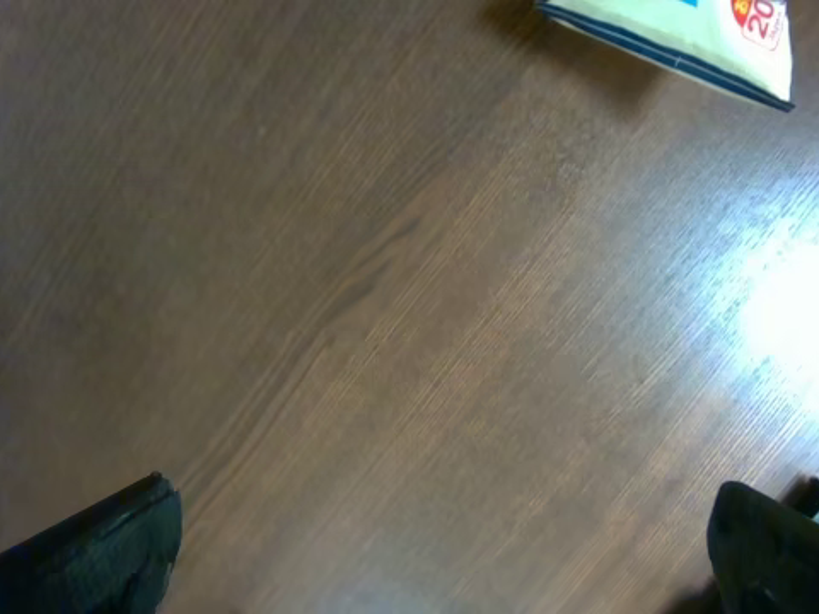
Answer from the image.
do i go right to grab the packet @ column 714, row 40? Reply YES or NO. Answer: YES
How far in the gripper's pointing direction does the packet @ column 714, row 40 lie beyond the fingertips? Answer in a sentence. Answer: Along the tool axis, the packet @ column 714, row 40 sits beyond the tool tip by 234 millimeters.
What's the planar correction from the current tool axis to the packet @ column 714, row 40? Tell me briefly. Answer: You'd move 134 millimeters right and 78 millimeters up.
